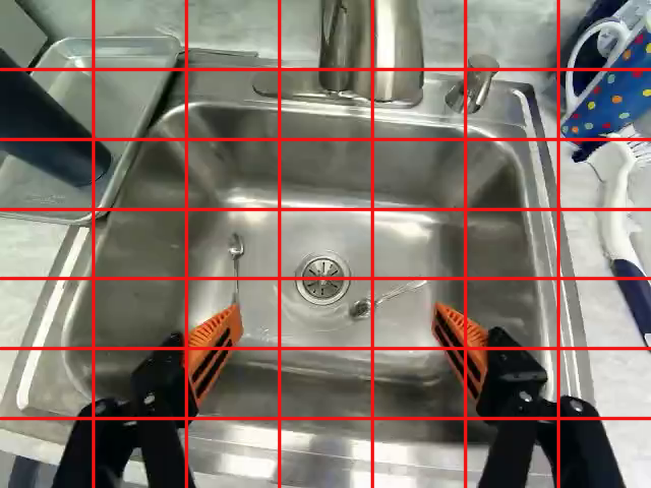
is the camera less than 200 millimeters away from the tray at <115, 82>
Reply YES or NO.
NO
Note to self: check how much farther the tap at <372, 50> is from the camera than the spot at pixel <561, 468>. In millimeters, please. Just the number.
48
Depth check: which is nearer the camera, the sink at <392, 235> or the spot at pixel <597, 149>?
spot at pixel <597, 149>
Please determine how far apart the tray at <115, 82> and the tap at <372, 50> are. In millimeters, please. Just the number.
471
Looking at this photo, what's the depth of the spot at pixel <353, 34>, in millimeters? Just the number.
145
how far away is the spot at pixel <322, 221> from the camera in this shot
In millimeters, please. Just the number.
526
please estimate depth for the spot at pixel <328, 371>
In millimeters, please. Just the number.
439
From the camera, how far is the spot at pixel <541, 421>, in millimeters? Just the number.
100
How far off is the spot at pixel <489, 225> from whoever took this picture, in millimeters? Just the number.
376
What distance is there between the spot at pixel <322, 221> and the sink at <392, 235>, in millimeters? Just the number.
151
